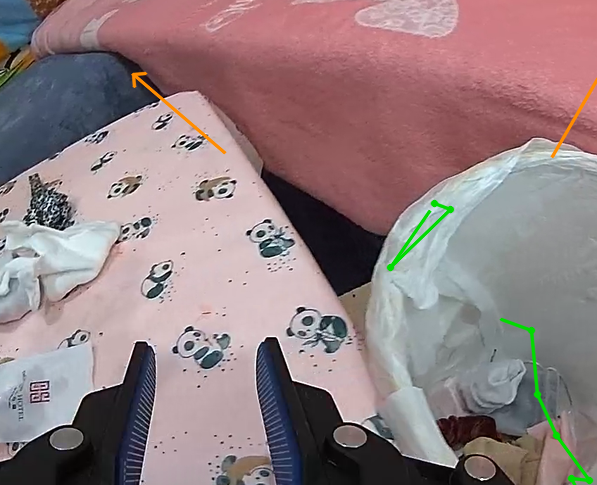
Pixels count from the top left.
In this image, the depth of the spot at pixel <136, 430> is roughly 8.5 centimetres.
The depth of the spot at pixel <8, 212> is 40.7 centimetres.
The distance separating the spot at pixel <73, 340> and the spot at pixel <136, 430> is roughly 22.6 centimetres.
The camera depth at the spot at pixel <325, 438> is 8.1 centimetres.
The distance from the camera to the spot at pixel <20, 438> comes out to 22.1 centimetres.
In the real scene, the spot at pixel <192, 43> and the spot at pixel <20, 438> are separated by 49.7 centimetres, point to point.
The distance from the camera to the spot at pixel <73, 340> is 27.4 centimetres.
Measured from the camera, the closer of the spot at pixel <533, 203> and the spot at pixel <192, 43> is the spot at pixel <533, 203>.
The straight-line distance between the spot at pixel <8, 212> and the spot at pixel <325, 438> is 46.5 centimetres.
